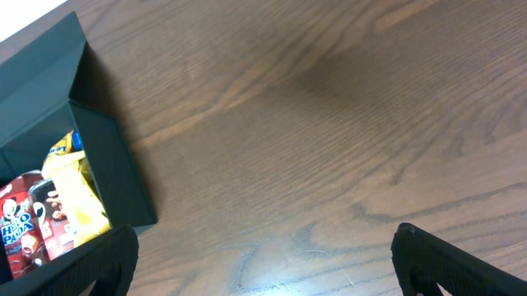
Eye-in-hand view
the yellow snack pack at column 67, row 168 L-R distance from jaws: Left 0.24 meters
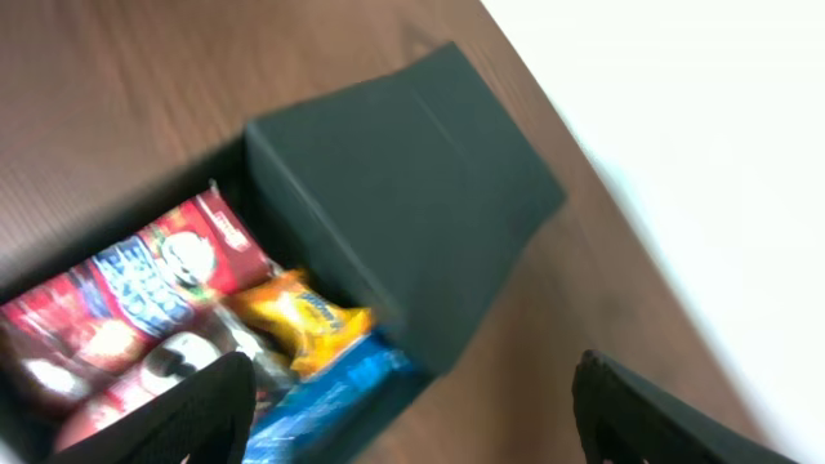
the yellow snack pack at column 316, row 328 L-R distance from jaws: Left 0.06 meters
